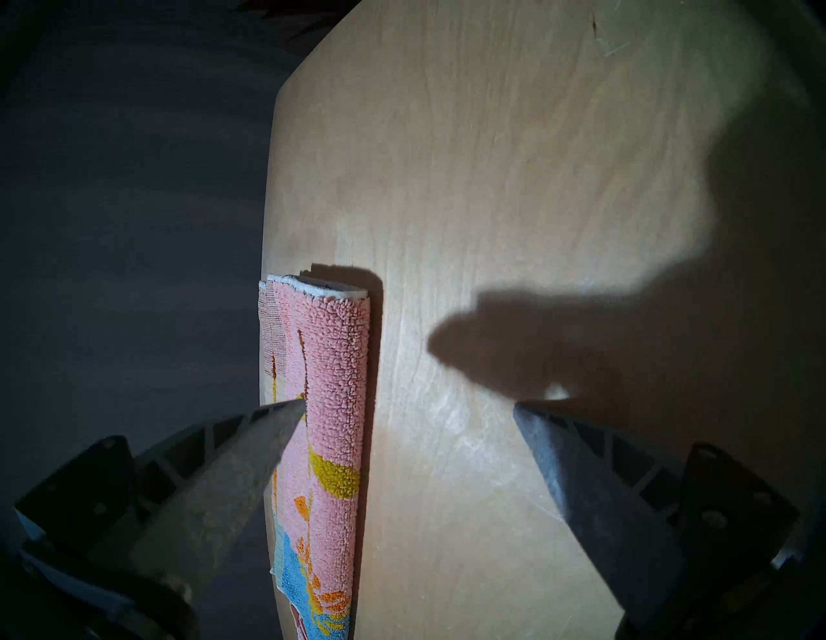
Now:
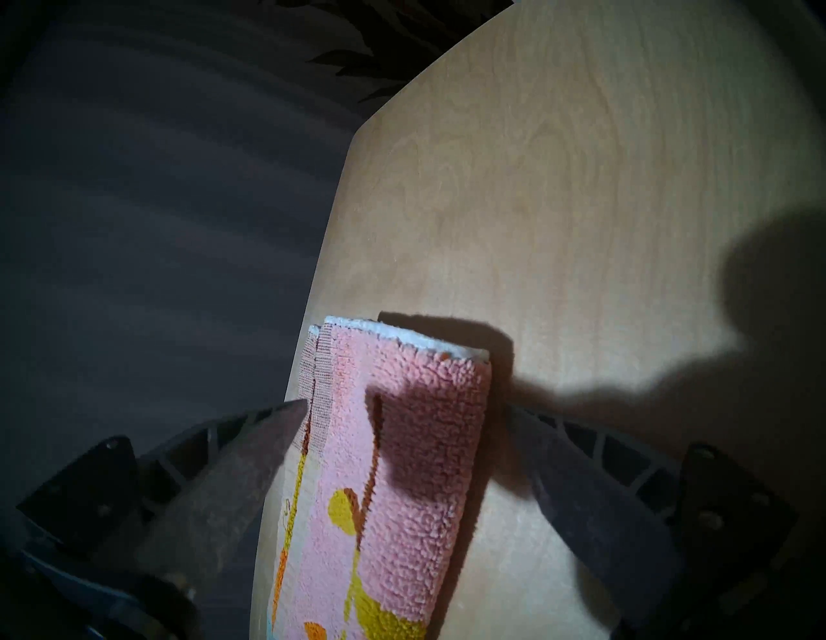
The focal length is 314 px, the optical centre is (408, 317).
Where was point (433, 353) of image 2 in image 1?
[322, 298]
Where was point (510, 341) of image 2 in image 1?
[380, 280]
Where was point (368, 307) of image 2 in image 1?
[303, 260]
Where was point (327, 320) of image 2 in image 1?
[269, 278]
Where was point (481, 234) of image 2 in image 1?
[363, 201]
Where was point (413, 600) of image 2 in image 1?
[340, 452]
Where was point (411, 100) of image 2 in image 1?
[316, 69]
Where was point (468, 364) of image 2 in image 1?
[345, 302]
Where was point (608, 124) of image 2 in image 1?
[429, 113]
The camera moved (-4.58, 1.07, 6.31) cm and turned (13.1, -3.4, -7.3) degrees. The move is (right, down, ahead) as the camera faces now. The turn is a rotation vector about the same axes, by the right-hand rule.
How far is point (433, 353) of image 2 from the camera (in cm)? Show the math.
In image 1: (322, 298)
Lens distortion: small
Corrected for the turn = (322, 298) rotated by (-13.1, 3.4, 7.3) degrees = (340, 360)
Parallax in x = 340 - 433 = -93 px
Pixels from centre = 340 - 408 = -68 px
Depth = (focal length * move right - pixels from centre * move ahead) / parallax = (314 * (-4.58) - (-68) * 6.31) / (-93) = (-1438.12 - (-429.08)) / (-93) = -1009.04 / (-93) = 10.8 cm
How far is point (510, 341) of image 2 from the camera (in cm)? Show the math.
In image 1: (380, 280)
Lens distortion: small
Corrected for the turn = (380, 280) rotated by (-13.1, 3.4, 7.3) degrees = (399, 350)
Parallax in x = 399 - 510 = -111 px
Pixels from centre = 399 - 408 = -9 px
Depth = (focal length * move right - pixels from centre * move ahead) / parallax = (314 * (-4.58) - (-9) * 6.31) / (-111) = (-1438.12 - (-56.79)) / (-111) = -1381.33 / (-111) = 12.4 cm
